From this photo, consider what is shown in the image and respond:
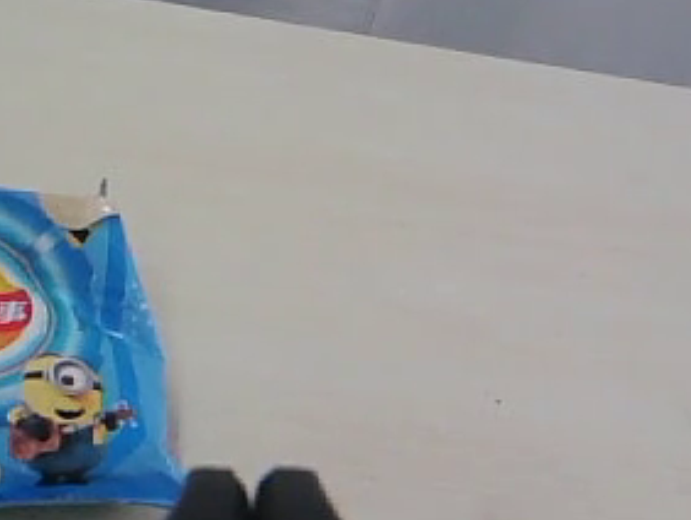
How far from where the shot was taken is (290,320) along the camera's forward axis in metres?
0.461

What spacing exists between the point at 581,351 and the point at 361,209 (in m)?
0.116

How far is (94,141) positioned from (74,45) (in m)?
0.096

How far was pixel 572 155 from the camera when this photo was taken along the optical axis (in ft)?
2.044

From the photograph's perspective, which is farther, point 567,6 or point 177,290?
point 567,6

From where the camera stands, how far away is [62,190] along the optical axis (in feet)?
1.649

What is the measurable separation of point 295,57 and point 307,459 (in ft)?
1.001

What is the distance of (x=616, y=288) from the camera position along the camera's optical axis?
529mm

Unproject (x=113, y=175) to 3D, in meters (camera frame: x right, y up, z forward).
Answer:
(-0.101, 0.037, 0.520)

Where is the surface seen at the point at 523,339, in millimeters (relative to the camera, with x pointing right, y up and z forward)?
(69, -31, 482)

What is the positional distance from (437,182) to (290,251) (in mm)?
104

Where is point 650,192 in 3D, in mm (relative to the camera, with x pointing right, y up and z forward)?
(146, 33, 606)

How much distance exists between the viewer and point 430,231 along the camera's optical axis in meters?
0.536

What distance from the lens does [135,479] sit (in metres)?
0.347

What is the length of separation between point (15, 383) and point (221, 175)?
0.681 ft

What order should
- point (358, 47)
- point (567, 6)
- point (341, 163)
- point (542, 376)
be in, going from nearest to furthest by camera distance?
point (542, 376), point (341, 163), point (358, 47), point (567, 6)

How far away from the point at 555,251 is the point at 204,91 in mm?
190

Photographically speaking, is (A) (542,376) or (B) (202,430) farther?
(A) (542,376)

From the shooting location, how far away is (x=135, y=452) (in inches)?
13.76

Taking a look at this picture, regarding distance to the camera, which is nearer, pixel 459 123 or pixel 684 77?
pixel 459 123

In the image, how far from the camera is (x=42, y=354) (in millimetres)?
364

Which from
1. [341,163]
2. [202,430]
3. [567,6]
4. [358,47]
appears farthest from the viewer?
[567,6]

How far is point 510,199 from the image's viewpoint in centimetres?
57.5
